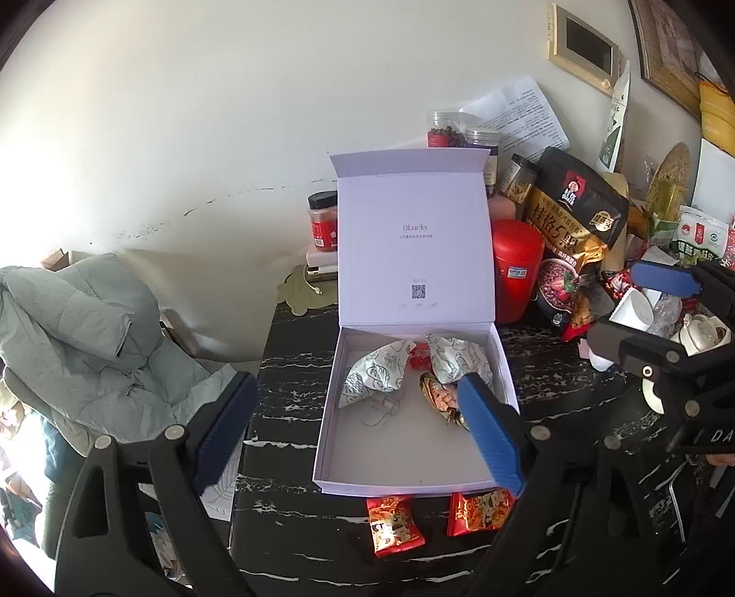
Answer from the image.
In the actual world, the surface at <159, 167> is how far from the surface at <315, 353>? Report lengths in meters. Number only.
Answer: 0.527
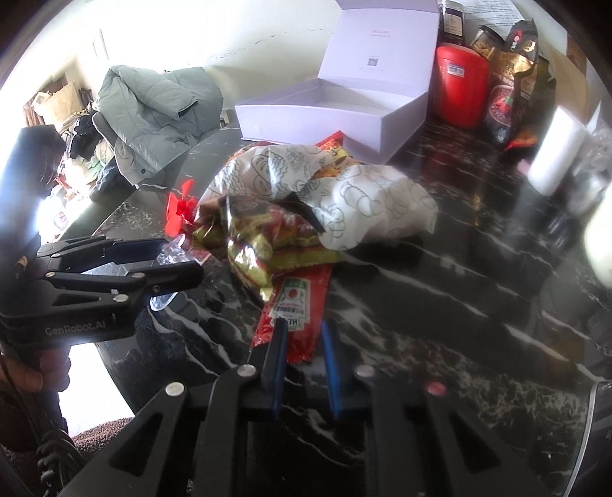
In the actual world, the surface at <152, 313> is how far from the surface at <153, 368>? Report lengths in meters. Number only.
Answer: 0.045
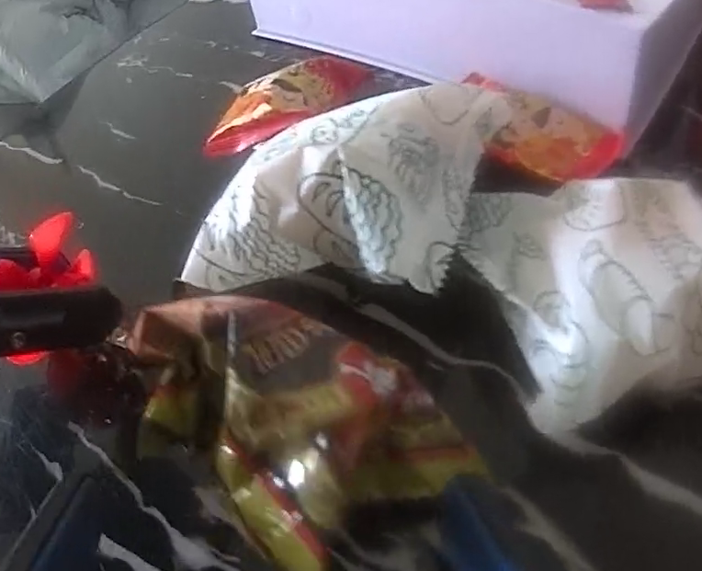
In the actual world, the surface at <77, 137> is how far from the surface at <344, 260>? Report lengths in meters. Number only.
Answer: 0.201
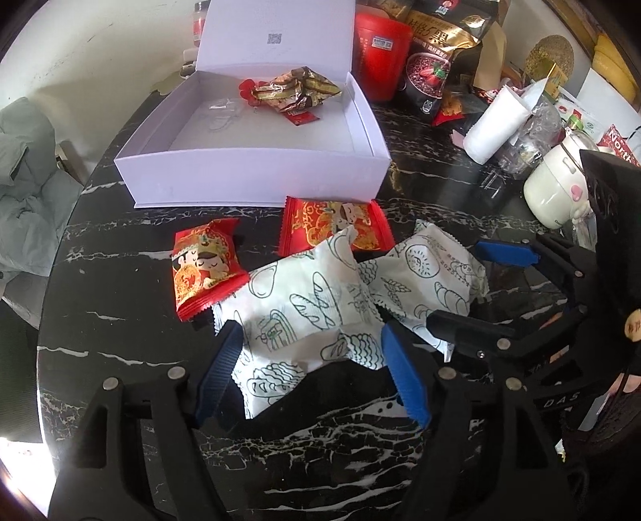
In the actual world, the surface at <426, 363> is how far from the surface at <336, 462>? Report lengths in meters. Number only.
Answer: 0.097
